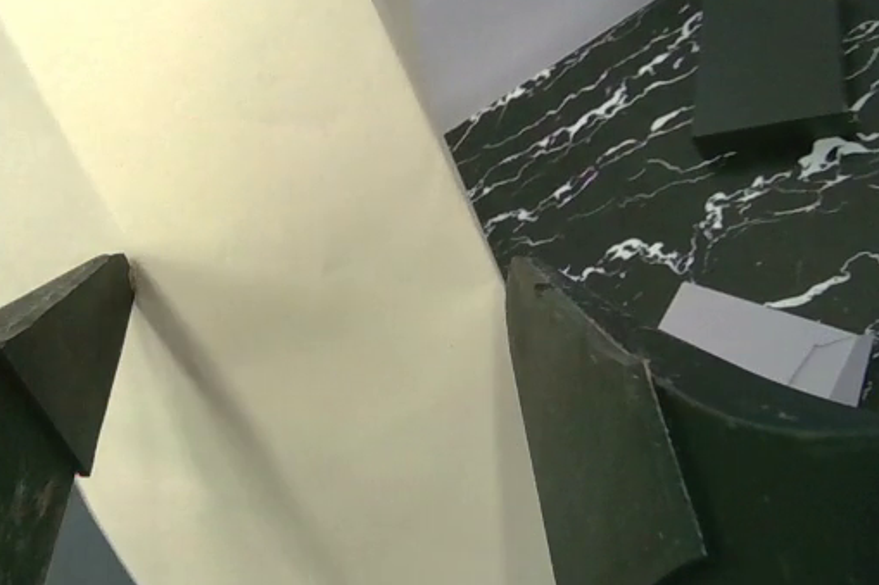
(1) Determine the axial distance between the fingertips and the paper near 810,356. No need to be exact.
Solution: 119 millimeters ahead.
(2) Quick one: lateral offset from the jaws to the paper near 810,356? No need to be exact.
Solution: Best guess: 283 millimeters right.
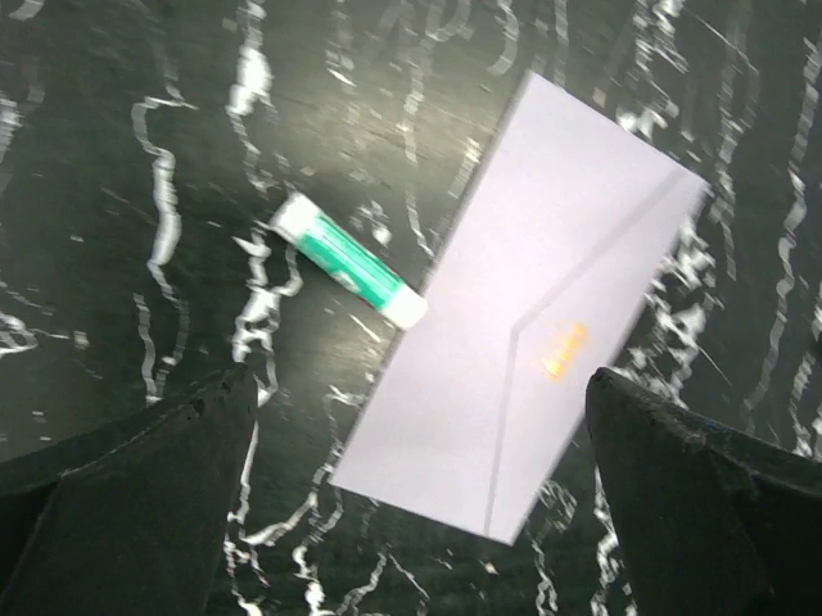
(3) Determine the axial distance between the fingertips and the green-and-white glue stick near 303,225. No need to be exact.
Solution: 93 millimeters ahead.
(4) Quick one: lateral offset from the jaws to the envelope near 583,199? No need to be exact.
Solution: Best guess: 78 millimeters right.
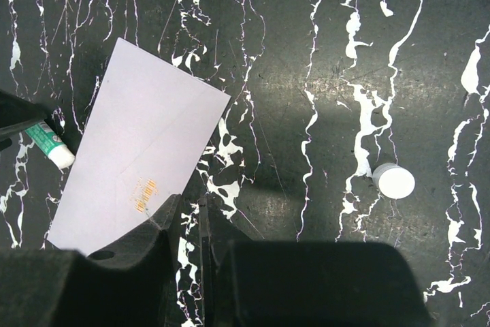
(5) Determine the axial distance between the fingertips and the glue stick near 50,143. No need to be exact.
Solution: 111 millimeters ahead.
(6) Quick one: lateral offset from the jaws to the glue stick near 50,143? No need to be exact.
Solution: Best guess: 134 millimeters left.
